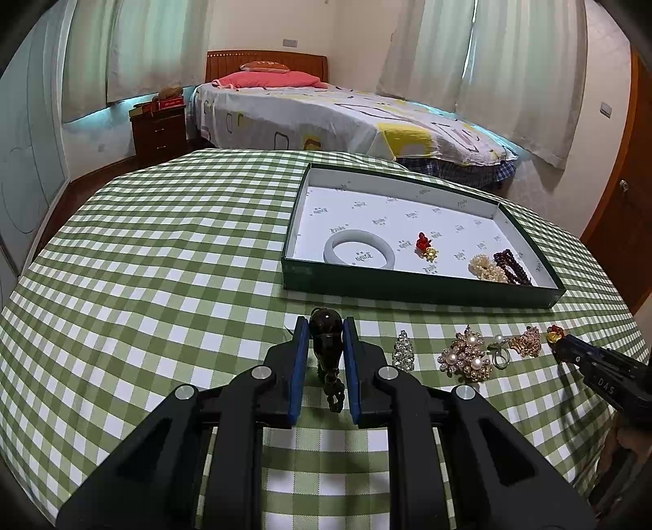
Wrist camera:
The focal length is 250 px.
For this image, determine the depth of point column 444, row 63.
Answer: approximately 1252mm
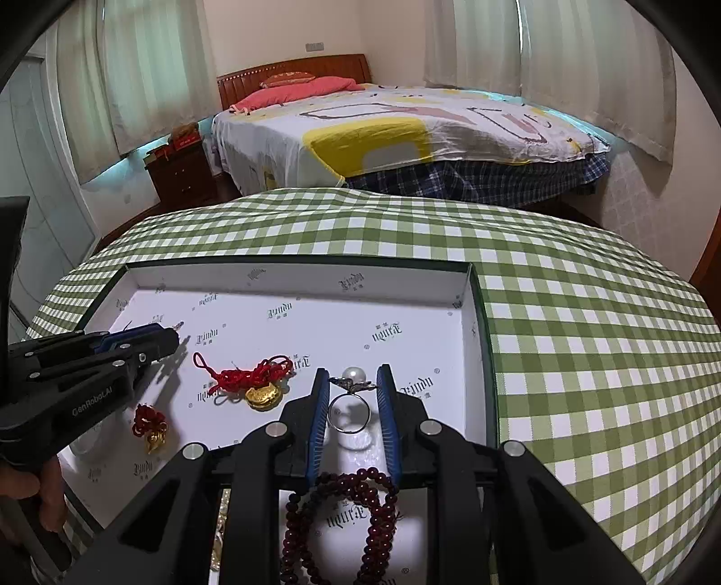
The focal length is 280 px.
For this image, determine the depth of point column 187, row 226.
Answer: approximately 317mm
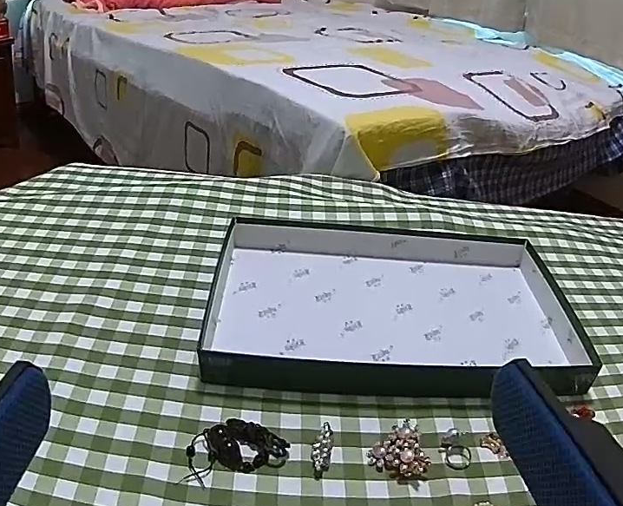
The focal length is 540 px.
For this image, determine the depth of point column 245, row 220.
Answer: approximately 556mm
